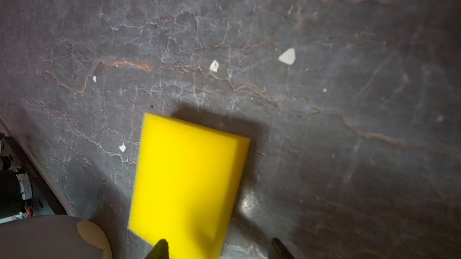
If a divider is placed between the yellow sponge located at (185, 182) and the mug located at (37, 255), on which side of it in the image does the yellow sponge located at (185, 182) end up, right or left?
right
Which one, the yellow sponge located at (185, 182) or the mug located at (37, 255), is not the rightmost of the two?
the mug
